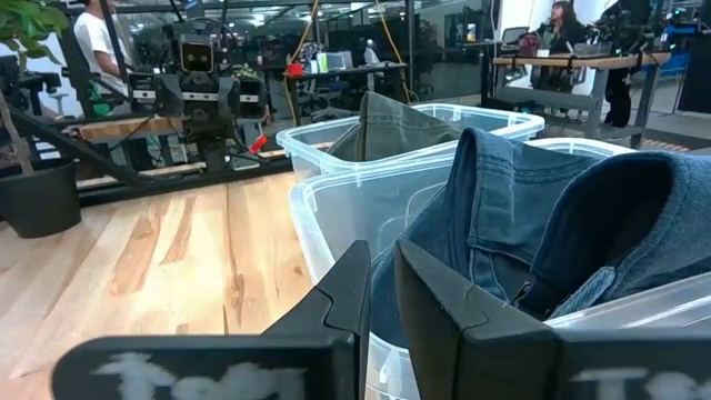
more distant of point x=54, y=333 / point x=166, y=181: point x=166, y=181
point x=264, y=45 ↔ point x=344, y=333 distance (cm): 492.1
measured depth of point x=264, y=45 (cm): 445.3
less depth (point x=117, y=220 vs point x=250, y=252): point x=250, y=252
dist point x=54, y=333 to point x=117, y=220 (cm): 27.0
